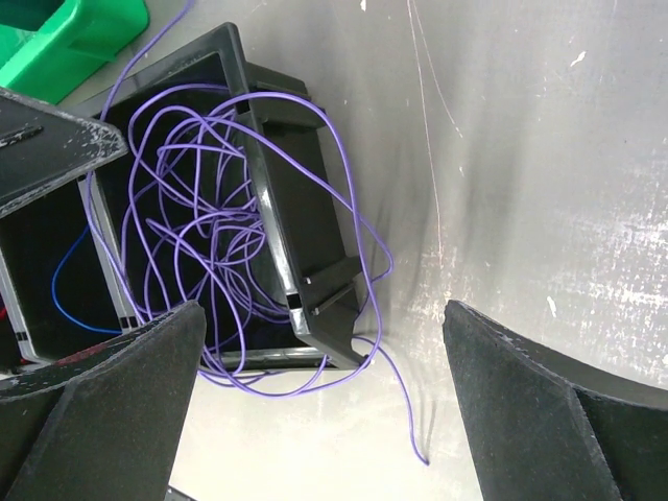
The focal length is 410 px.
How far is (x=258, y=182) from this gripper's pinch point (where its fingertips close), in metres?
0.069

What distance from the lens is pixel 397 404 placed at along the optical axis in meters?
0.262

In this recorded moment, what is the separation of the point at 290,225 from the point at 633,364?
0.600ft

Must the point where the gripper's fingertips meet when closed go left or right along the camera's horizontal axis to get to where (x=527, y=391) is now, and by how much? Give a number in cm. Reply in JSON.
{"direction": "right", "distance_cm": 4.5}

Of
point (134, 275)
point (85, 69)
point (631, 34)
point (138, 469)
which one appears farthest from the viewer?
point (85, 69)

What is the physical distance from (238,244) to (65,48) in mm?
165

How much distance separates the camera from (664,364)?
0.196 meters

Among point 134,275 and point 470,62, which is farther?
point 134,275

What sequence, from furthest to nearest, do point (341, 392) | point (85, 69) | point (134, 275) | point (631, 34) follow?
point (85, 69), point (341, 392), point (134, 275), point (631, 34)

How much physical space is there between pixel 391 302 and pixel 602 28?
0.170 m

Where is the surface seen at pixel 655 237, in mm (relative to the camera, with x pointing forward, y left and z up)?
(188, -150, 8)

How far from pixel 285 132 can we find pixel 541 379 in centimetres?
16.9

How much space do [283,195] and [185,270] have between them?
0.107 meters

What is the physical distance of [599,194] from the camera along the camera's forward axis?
0.636 ft

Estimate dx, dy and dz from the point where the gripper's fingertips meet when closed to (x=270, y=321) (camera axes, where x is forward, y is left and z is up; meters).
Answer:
(0.133, 0.040, -0.027)

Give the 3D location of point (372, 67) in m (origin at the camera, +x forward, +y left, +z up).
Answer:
(0.228, -0.021, 0.105)

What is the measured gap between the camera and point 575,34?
186 mm

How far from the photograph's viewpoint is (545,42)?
0.191 m

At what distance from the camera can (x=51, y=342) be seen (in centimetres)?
31.8

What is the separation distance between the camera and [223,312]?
0.277 meters

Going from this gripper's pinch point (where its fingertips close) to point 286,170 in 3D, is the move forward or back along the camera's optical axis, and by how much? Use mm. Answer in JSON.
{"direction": "forward", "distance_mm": 49}

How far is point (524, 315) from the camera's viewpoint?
0.219 metres

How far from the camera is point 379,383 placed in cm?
26.5

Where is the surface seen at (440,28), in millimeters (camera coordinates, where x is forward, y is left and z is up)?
(209, -55, 116)

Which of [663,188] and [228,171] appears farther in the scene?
[228,171]

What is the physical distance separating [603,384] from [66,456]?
0.325 ft

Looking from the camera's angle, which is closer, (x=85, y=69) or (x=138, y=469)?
(x=138, y=469)
